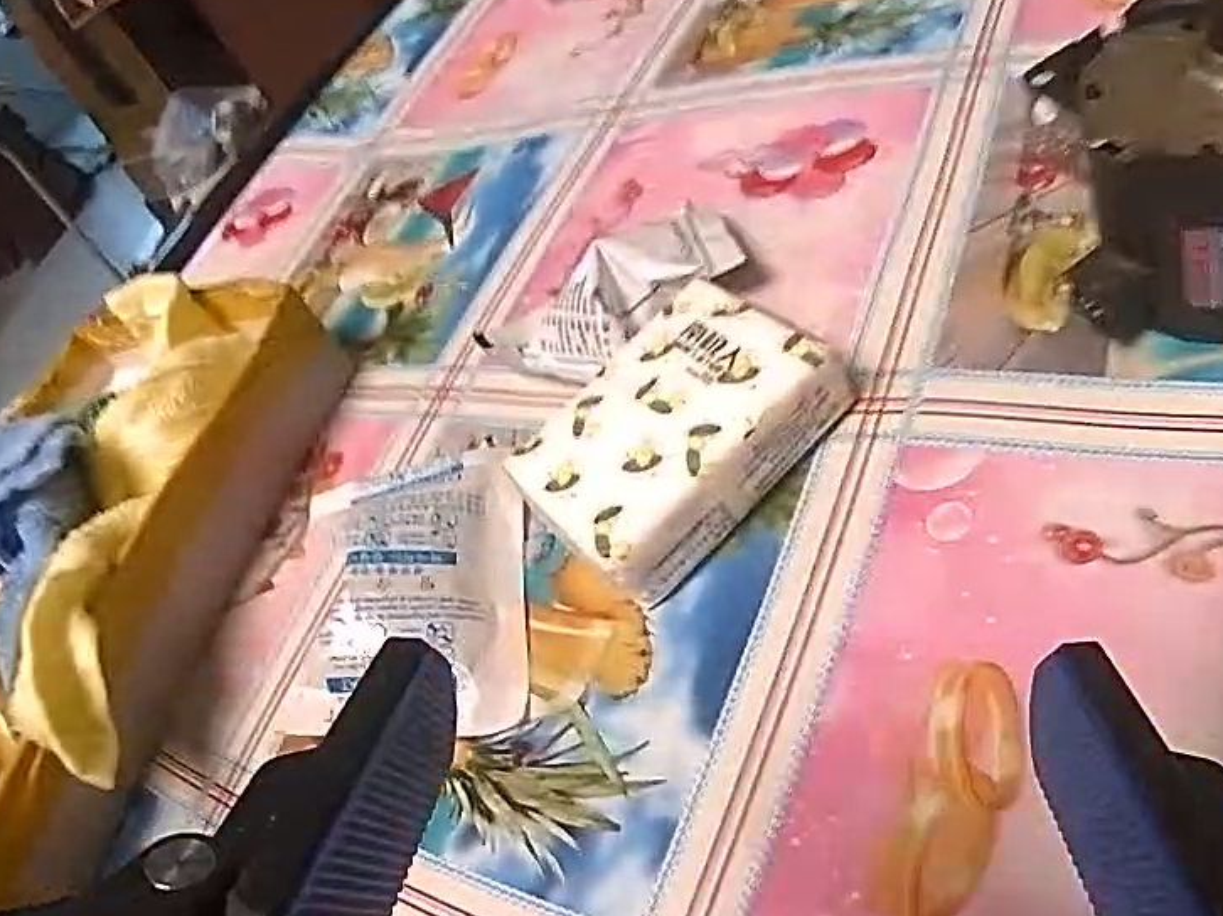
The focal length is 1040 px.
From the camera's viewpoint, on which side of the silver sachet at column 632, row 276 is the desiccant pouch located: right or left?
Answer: left
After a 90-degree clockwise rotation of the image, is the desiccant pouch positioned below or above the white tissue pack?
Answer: above
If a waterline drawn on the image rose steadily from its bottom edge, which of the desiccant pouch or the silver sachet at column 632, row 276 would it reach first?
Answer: the desiccant pouch
